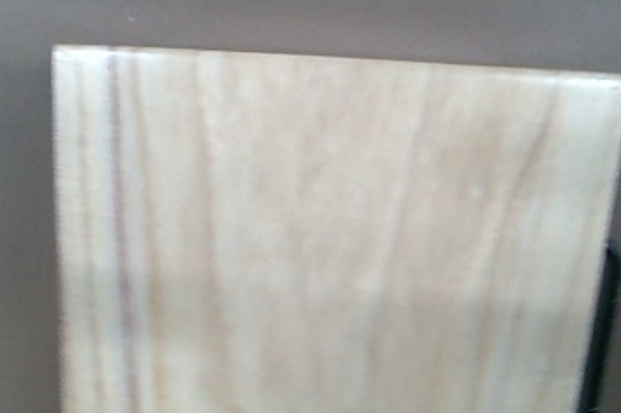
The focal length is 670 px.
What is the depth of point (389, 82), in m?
0.30
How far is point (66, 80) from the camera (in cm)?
30.7
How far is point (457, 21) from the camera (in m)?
0.49
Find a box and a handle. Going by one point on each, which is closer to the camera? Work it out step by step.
Box: pixel (339, 316), depth ≈ 32.7 cm
Handle: pixel (599, 368), depth ≈ 54.6 cm
Compare the depths: 32.7 < 54.6
Closer to the camera: box
